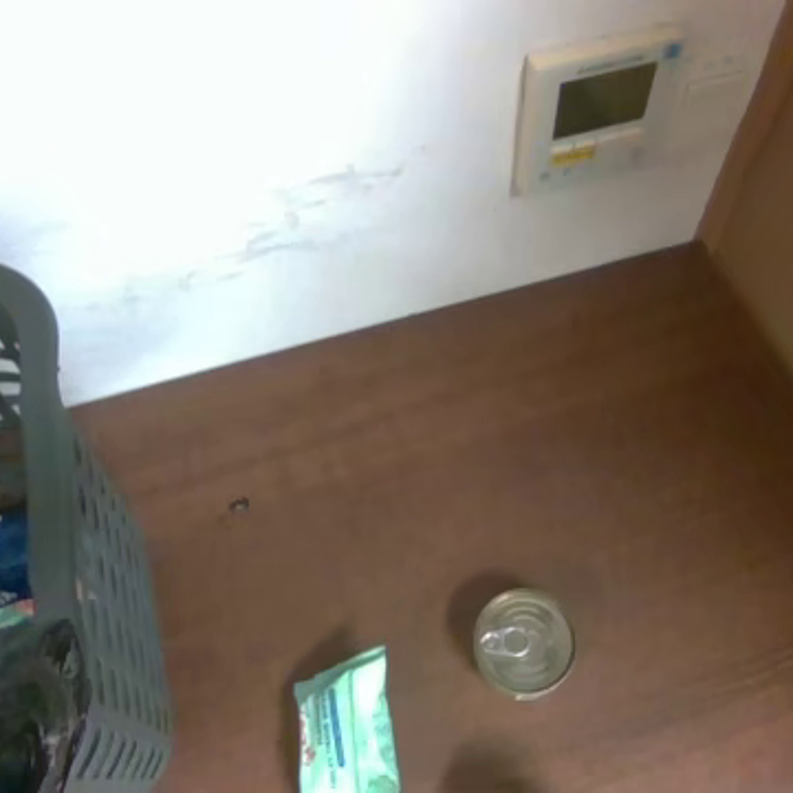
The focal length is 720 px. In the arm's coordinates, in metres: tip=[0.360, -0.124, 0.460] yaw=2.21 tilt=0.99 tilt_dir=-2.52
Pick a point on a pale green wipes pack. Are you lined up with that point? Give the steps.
Pale green wipes pack: pixel (344, 719)
Where the gripper would land if it went straight down: below the image
Offset right in the image ≈ -0.067 m
Offset up in the image ≈ 0.050 m
Image right, in the arm's axes = (cos(yaw), sin(yaw)) = (cos(2.21), sin(2.21)) = (-0.597, 0.803)
Image up, in the arm's axes = (-sin(yaw), cos(yaw)) = (-0.803, -0.597)
Move = offset right * image right + offset up * image up = -0.067 * (-0.597, 0.803) + 0.050 * (-0.803, -0.597) = (0.000, -0.084) m
New position = tip + move = (0.360, -0.124) + (0.000, -0.084) = (0.360, -0.208) m
Length of the move = sqrt(0.000^2 + (-0.084)^2) = 0.084 m
Lined up (within 0.02 m)? 0.084 >= 0.02, so no
